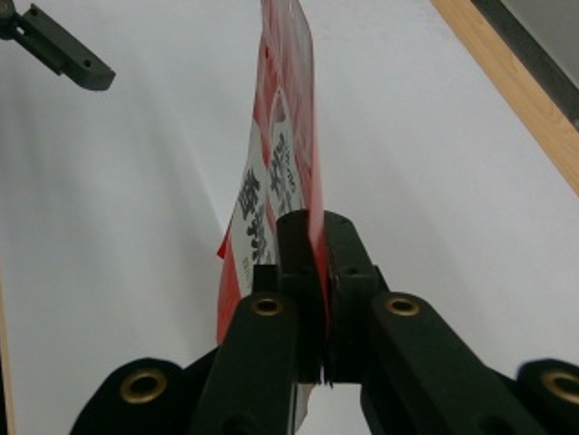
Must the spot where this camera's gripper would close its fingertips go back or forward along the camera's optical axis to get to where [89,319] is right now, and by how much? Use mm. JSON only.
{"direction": "forward", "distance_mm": 154}

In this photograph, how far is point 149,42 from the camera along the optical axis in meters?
0.390

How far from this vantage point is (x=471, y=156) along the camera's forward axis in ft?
1.274

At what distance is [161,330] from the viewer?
0.272 m

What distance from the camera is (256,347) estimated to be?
0.063 meters

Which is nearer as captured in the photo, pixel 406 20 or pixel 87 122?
pixel 87 122

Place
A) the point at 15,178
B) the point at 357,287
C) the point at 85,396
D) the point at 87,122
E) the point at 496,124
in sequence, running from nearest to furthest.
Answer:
the point at 357,287 < the point at 85,396 < the point at 15,178 < the point at 87,122 < the point at 496,124

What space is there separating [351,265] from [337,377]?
0.075 feet

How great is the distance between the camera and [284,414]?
5.0cm

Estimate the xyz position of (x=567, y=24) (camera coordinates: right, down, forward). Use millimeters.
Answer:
(879, -611, 1267)

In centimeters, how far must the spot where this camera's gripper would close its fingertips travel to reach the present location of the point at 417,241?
24.6

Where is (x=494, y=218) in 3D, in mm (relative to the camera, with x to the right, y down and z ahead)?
(185, 1, 360)

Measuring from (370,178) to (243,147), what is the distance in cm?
11.7

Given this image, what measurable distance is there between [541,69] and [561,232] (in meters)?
1.302

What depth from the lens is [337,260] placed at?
0.275 ft

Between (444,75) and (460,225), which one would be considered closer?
(460,225)

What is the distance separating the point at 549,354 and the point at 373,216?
171mm

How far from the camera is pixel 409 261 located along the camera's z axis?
32.7 cm

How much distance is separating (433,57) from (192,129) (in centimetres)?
28.5

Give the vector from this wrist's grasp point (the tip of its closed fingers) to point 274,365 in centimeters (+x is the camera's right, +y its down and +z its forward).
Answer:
(-0.7, 1.6, -5.3)

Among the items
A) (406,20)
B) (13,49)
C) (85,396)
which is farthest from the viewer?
(406,20)

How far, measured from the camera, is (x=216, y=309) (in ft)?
0.933

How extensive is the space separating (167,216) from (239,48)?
0.205m

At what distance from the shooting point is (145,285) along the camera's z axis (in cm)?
28.4

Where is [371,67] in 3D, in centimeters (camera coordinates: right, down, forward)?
(8.8, -16.0, 42.4)

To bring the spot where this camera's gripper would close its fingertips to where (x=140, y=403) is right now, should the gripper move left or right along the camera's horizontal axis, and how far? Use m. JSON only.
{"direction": "left", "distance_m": 0.025}

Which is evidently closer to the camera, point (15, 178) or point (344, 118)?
point (15, 178)
